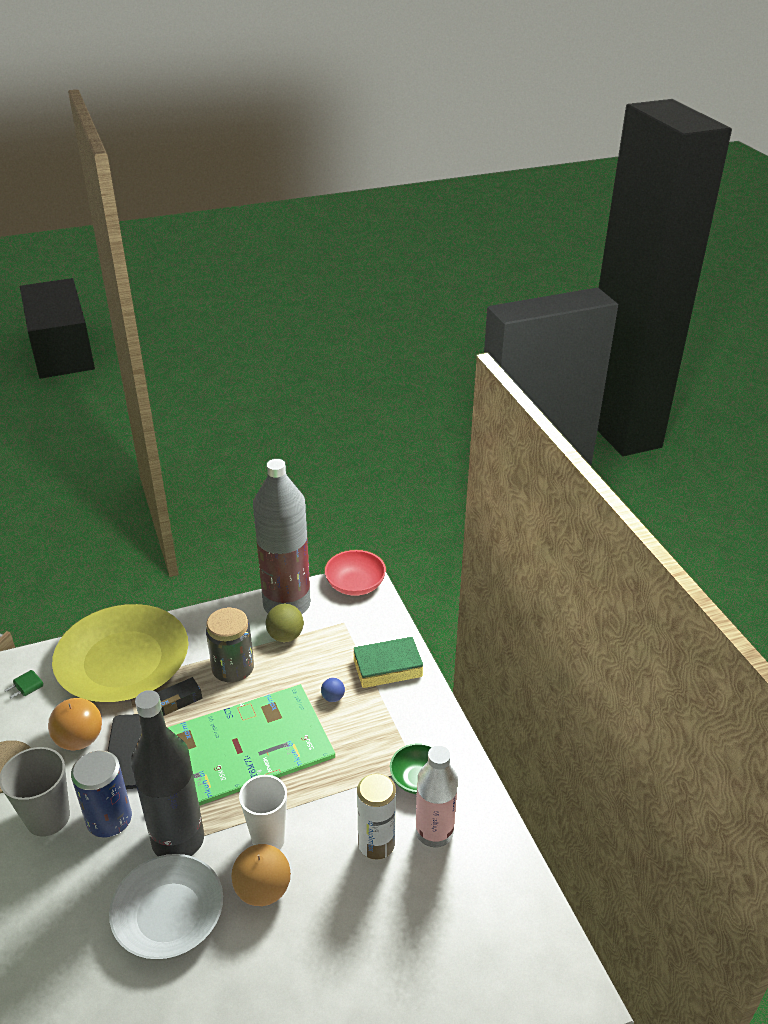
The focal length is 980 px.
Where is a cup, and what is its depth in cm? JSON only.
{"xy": [264, 801], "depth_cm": 140.0}
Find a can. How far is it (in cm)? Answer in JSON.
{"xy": [376, 816], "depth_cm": 132.5}
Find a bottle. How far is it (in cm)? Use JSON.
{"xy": [165, 783], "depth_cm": 128.0}
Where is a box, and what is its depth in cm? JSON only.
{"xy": [179, 696], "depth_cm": 159.4}
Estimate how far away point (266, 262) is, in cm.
517.4
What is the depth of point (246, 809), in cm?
133.0
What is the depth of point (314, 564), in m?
3.304
